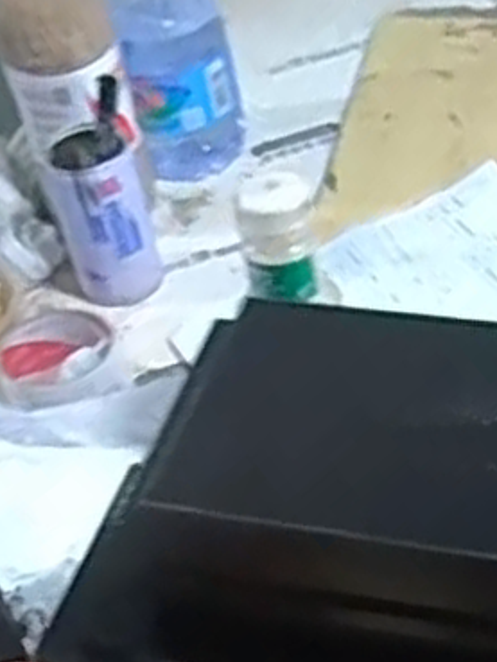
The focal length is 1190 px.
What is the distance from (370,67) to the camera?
111.6 cm

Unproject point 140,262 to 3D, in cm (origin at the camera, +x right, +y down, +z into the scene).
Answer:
(-8.0, -4.9, 91.5)

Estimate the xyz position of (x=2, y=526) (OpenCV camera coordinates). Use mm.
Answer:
(-154, 123, 747)

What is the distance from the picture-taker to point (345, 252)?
0.91 m

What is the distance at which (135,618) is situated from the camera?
18.68 inches

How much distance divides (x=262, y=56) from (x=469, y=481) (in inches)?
32.49

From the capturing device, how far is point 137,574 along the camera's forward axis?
0.46 meters

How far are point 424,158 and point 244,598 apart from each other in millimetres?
622

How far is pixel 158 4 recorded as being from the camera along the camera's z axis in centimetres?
96.0

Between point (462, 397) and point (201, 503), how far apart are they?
0.348 feet

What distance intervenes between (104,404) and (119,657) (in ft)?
1.03

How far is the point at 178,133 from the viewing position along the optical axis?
101.0 cm

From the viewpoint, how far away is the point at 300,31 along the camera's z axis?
3.952 ft

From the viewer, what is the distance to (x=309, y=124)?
1.08 m

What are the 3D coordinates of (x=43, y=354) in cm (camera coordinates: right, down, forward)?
(-14.4, 1.8, 85.9)

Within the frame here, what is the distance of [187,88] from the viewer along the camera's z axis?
993 mm
